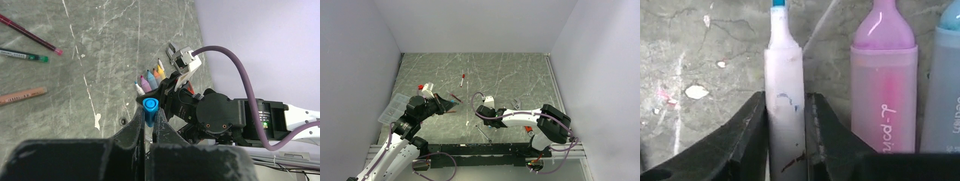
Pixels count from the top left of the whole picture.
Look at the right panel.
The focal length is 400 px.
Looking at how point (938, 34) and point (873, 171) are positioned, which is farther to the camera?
point (938, 34)

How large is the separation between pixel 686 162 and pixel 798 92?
62 millimetres

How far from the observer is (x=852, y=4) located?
5.68 inches

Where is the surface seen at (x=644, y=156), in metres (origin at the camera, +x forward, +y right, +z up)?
(0.167, -0.064, -0.027)

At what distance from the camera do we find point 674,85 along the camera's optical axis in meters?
0.16

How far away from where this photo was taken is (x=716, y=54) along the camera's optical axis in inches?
6.00

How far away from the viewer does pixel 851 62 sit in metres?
0.14

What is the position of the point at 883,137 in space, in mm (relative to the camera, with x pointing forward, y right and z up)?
(146, 30, -16)

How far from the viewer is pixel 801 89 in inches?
5.60

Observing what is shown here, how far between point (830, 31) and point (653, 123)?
0.261 ft

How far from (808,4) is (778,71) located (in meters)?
0.03

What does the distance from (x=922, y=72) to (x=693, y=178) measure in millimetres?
104

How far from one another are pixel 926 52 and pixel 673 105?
10.0 cm

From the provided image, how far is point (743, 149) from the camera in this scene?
96 millimetres

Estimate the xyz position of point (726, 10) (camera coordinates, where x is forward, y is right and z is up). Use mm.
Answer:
(147, -27, 30)

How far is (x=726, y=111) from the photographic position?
160 millimetres

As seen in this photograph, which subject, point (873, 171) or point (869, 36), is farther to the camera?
point (869, 36)

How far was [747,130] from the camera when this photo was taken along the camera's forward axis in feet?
0.35

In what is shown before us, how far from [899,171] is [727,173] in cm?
5.2

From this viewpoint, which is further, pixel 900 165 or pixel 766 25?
pixel 766 25

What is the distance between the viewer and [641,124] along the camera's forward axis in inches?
6.41
